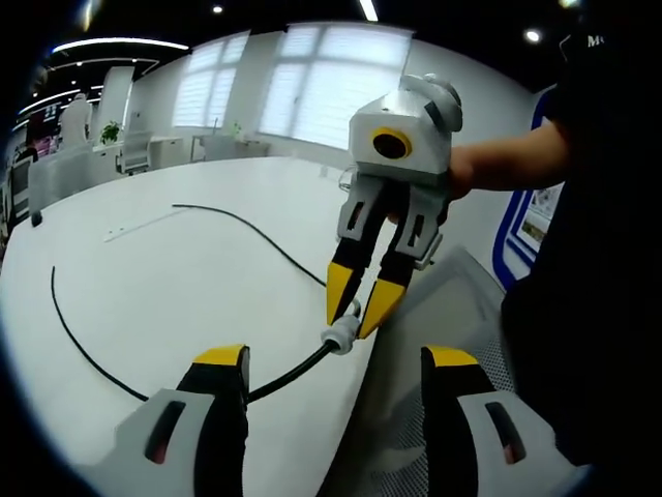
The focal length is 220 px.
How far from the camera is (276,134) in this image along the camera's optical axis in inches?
102.00

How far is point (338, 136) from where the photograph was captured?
235.7cm

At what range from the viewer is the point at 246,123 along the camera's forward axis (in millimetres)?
2668

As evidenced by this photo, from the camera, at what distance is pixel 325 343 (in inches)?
5.65

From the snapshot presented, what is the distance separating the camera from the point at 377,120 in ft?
0.393

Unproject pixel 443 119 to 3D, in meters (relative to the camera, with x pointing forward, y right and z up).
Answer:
(0.117, 0.076, 0.091)

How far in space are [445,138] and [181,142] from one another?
395.3 cm

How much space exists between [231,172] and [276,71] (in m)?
2.448

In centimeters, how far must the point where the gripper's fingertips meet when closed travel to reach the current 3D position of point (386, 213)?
12.6

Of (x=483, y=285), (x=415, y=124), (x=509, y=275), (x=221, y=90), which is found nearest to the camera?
(x=415, y=124)

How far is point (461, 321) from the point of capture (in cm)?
24.4

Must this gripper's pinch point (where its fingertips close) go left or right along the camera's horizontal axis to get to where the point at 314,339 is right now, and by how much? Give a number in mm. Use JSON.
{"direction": "left", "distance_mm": 30}

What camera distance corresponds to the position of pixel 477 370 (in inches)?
2.75

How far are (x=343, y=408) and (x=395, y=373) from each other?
9.4 centimetres

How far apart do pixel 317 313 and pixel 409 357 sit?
159mm

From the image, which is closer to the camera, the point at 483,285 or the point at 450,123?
the point at 450,123

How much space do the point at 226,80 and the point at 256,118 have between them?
1.161 metres

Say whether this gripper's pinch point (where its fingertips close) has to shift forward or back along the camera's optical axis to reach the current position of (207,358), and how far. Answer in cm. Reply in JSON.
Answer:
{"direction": "back", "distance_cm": 3.6}

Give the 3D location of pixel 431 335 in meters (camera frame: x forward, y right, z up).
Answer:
(0.276, 0.142, -0.123)

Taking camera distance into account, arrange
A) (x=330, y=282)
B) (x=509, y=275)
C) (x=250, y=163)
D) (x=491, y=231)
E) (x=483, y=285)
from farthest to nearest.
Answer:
(x=491, y=231) > (x=509, y=275) > (x=250, y=163) > (x=483, y=285) > (x=330, y=282)

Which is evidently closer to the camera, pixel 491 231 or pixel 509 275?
pixel 509 275

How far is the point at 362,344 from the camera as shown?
0.303m

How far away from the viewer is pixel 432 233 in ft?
0.498

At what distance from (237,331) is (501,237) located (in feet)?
7.564

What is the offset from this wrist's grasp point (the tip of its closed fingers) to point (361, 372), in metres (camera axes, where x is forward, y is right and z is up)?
(0.142, 0.034, -0.103)

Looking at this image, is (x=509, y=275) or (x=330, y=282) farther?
(x=509, y=275)

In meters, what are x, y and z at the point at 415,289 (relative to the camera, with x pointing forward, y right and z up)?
(0.366, 0.145, -0.069)
